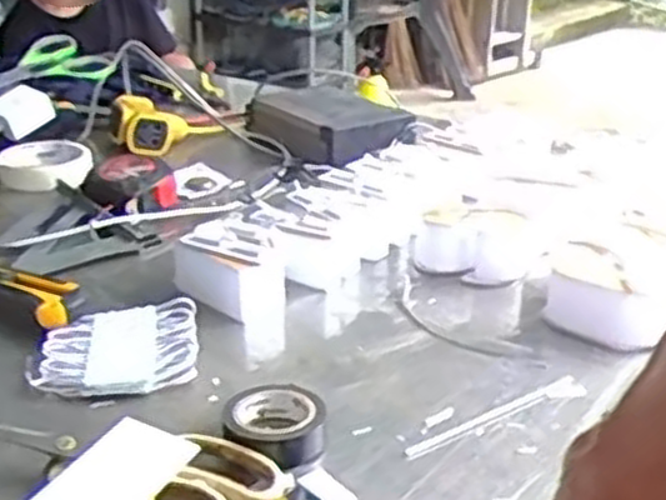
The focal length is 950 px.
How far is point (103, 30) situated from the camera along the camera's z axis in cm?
223.0

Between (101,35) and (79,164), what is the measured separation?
1391 millimetres

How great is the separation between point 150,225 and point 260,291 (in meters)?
0.197

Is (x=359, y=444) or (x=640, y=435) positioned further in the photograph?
(x=359, y=444)

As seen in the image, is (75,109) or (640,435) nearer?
(640,435)

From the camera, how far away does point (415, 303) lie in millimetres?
722

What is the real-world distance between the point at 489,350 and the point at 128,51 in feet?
2.421

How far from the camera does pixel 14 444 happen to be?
1.737 feet

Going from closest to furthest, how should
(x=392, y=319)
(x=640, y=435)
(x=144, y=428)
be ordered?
(x=640, y=435) → (x=144, y=428) → (x=392, y=319)

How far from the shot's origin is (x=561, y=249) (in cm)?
82.1

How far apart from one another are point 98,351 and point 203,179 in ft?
1.218

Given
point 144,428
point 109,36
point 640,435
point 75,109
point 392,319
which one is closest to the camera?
point 640,435

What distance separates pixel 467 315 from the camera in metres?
0.760

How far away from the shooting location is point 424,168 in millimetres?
875

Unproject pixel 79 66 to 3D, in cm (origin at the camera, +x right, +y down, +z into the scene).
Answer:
(-33.0, -23.8, 123.2)

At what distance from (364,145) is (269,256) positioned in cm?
31.7

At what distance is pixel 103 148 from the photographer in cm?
110.0

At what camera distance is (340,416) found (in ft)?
1.909

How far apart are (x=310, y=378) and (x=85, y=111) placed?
0.630 meters

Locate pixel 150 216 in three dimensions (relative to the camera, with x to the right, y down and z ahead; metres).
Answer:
(-0.163, -0.030, 0.849)

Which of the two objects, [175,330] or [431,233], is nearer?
[175,330]

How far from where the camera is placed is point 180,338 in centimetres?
63.6

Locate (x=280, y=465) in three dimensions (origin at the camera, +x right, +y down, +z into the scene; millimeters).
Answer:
(-29, 120, 529)
